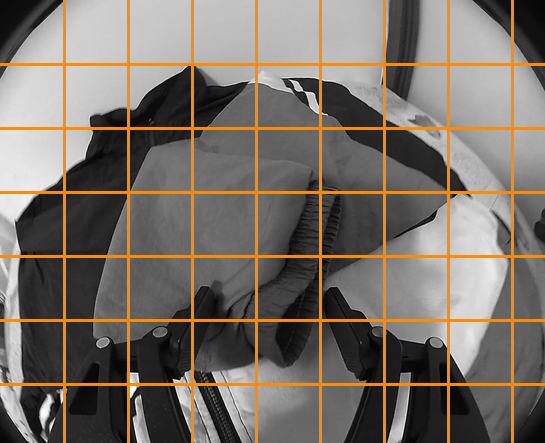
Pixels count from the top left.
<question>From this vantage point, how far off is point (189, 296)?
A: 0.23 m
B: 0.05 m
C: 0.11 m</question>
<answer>C</answer>
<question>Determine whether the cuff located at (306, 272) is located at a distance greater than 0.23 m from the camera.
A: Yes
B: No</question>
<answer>B</answer>
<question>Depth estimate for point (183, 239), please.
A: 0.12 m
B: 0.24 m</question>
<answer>A</answer>
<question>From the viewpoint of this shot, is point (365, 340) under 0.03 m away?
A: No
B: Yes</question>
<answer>A</answer>
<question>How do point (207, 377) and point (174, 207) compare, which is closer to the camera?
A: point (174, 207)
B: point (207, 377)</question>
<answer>B</answer>
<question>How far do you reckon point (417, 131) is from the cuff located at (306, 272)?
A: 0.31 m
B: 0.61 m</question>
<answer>A</answer>
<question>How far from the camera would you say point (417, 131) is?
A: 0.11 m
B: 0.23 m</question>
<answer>B</answer>
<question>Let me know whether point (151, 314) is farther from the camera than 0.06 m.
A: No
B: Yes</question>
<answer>B</answer>
